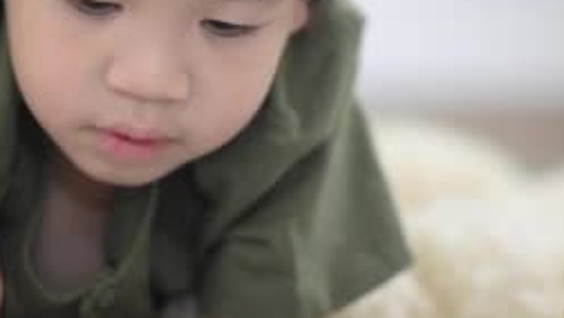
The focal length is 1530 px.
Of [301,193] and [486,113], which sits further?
[486,113]

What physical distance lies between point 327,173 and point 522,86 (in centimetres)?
162

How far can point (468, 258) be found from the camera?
988mm

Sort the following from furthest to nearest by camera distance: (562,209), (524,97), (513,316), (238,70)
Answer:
(524,97) → (562,209) → (513,316) → (238,70)

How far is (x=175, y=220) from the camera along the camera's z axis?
35.8 inches

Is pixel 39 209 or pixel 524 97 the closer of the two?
pixel 39 209

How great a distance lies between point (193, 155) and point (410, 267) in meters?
0.23

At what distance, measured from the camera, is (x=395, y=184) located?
4.25ft

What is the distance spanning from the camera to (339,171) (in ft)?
3.05

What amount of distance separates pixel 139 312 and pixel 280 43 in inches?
7.7

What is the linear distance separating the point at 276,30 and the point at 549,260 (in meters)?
0.29

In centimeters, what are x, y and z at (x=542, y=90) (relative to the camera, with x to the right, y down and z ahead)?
(42, -11, 247)

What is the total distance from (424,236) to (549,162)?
1.41 meters

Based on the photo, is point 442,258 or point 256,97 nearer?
point 256,97

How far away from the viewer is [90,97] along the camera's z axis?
745mm

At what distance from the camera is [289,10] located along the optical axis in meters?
0.78

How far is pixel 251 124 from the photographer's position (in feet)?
2.86

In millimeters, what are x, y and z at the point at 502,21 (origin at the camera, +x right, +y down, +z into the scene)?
(353, -221, 2468)

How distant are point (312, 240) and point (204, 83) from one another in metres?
0.17

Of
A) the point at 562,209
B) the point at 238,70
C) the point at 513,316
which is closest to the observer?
the point at 238,70

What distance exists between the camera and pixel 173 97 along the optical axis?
73 cm

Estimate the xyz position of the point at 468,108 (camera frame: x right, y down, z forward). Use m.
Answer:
(0.30, -0.08, 2.48)

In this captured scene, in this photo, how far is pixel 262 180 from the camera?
86cm
